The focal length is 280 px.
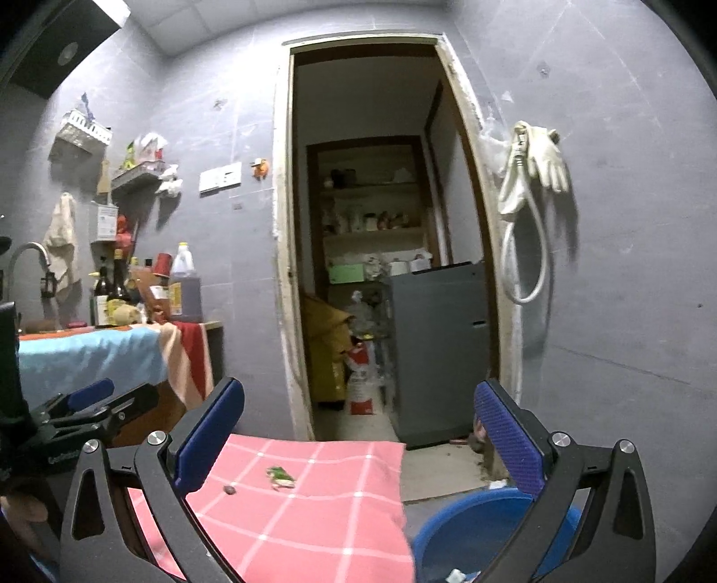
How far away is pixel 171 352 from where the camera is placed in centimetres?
54.3

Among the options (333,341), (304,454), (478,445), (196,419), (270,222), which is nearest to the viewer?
(196,419)

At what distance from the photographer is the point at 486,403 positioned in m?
0.100

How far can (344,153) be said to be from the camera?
214.0cm

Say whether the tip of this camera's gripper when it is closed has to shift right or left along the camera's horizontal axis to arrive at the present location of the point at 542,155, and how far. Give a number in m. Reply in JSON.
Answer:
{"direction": "right", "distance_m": 0.485}

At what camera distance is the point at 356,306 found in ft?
6.048

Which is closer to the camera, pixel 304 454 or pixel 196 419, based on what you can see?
pixel 196 419

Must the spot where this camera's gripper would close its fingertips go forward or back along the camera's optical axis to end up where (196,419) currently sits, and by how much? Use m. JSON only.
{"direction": "back", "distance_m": 0.052}

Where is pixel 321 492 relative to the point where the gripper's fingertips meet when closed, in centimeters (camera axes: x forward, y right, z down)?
(20.3, -5.1, 25.1)

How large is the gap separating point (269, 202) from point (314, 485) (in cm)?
80.0

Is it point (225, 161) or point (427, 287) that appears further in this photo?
point (427, 287)

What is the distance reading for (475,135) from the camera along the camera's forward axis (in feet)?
2.682

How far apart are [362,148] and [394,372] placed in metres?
1.855

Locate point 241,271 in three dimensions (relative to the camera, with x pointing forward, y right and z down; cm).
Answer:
(83.3, -36.9, -8.5)

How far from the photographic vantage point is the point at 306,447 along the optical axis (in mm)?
477

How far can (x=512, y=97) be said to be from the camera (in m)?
0.654

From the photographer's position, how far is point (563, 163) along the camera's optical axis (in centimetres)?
52.2

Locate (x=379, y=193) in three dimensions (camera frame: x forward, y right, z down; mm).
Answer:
(2117, 191, -845)

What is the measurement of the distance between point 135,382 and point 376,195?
2.075 m

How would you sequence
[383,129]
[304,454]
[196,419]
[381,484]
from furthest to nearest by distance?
[383,129]
[304,454]
[381,484]
[196,419]

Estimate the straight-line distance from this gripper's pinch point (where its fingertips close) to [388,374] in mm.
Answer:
1459

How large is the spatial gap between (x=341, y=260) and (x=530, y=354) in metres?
1.577

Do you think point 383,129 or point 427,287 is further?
point 383,129

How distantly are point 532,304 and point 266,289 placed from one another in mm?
867

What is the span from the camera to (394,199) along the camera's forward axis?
2108 millimetres

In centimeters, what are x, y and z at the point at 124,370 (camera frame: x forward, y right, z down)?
(37.9, -44.9, 14.0)

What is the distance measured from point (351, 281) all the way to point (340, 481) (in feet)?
5.433
